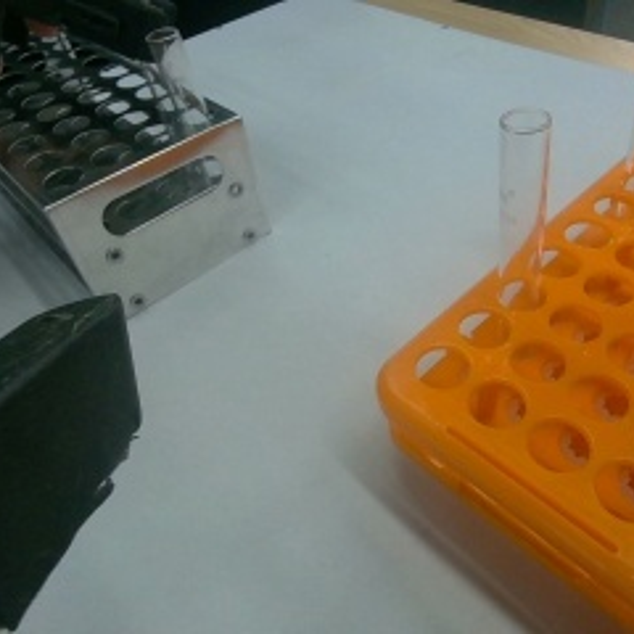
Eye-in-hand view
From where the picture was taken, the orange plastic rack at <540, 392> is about 18.1 centimeters away.
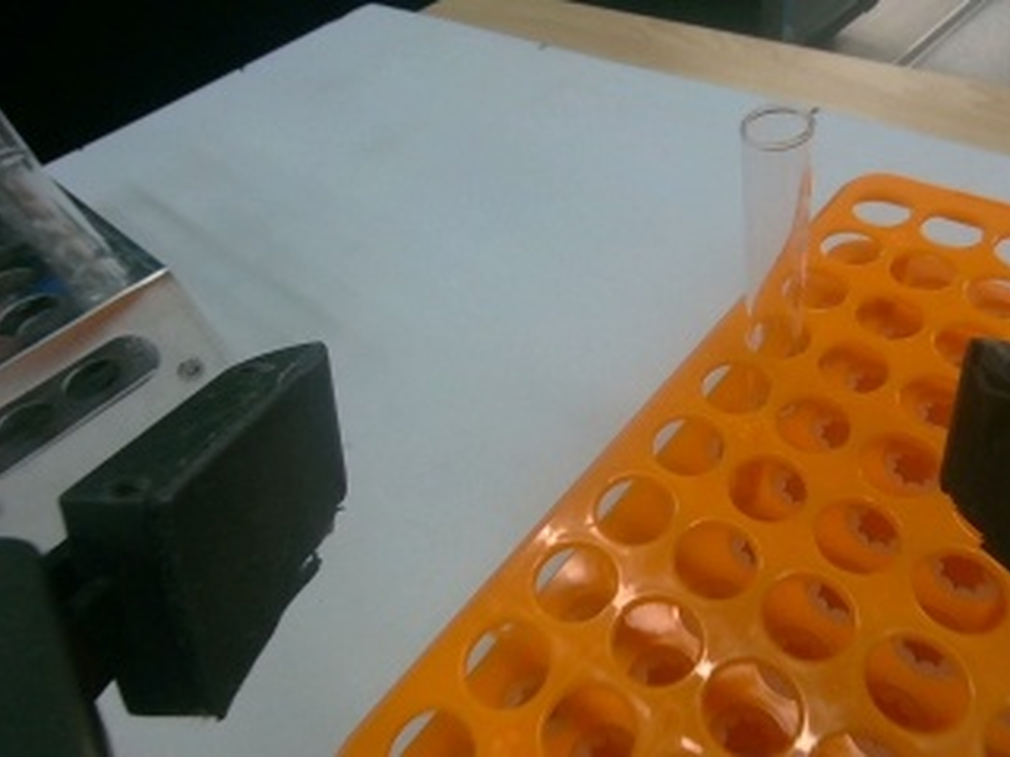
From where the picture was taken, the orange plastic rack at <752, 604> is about 14.5 centimeters away.
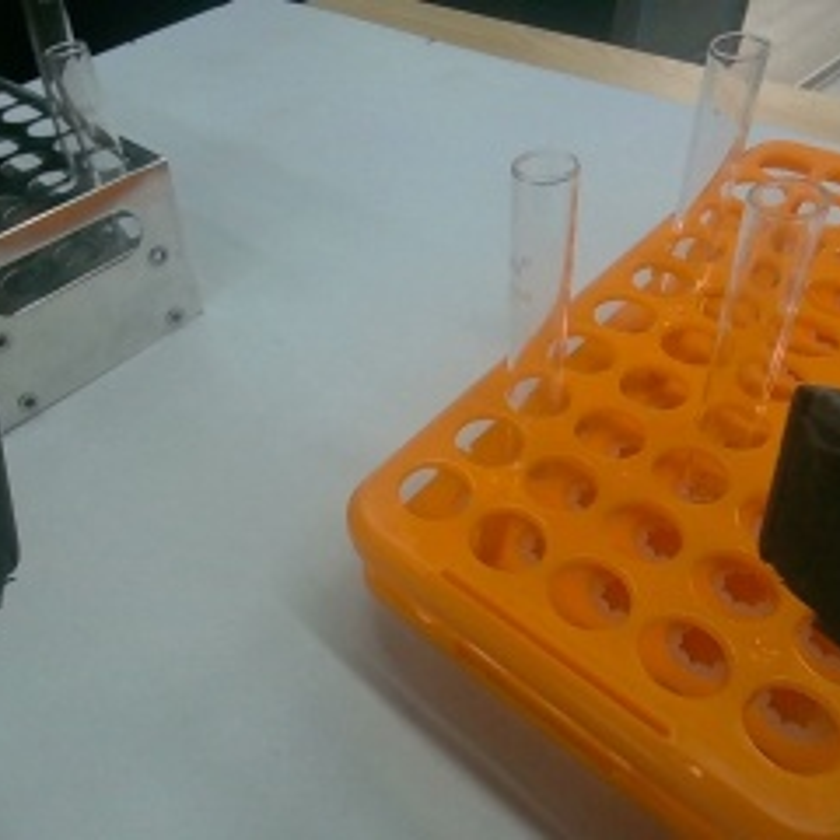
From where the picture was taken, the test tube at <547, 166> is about 16.9 centimeters away.
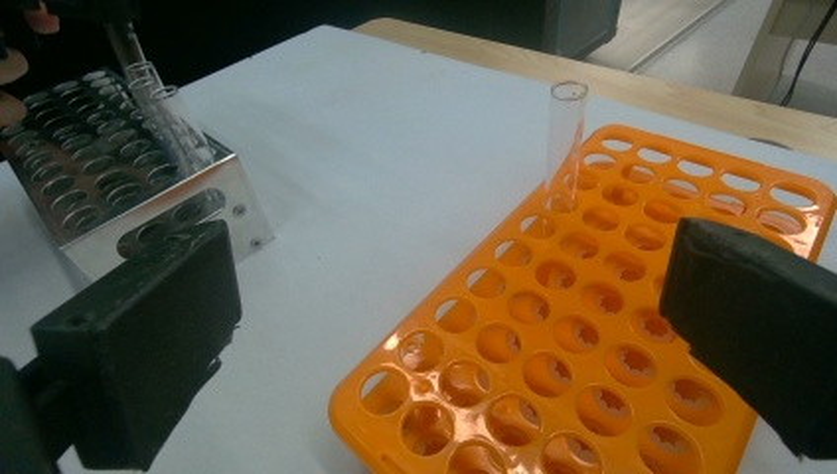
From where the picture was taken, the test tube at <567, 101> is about 17.9 centimeters away.
